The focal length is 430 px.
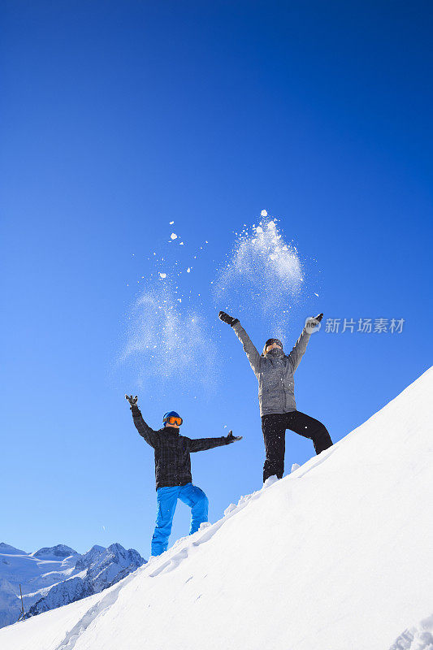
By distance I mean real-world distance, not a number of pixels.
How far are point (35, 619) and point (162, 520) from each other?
1.98m

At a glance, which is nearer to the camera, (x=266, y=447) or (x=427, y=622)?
(x=427, y=622)

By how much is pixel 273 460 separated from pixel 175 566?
1.94 meters

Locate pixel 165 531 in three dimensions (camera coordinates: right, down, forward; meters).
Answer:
(-0.66, 2.67, 5.54)

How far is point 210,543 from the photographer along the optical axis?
3119mm

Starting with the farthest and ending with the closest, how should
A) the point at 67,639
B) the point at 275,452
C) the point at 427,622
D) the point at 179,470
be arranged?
the point at 179,470, the point at 275,452, the point at 67,639, the point at 427,622

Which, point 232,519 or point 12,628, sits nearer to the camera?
point 232,519

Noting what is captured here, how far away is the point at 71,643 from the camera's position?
308 cm

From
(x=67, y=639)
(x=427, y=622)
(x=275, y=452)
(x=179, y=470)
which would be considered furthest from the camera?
(x=179, y=470)

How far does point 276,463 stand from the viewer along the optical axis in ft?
15.8

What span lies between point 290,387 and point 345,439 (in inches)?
76.9

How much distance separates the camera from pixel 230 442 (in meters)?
6.74

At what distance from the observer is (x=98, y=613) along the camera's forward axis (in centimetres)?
334

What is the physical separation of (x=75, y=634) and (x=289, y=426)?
297 cm

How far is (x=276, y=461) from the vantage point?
482 centimetres

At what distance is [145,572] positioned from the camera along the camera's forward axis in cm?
369

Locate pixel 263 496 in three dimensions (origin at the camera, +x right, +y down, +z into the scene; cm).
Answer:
(35, 127, 318)

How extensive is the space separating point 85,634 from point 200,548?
1.01m

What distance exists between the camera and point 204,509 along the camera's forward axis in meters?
5.91

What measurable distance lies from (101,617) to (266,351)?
11.5 ft

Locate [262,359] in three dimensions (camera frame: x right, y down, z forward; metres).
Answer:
(0.60, 0.45, 5.59)

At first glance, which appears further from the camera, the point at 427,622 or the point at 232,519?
the point at 232,519

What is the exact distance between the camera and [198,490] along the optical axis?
19.8ft
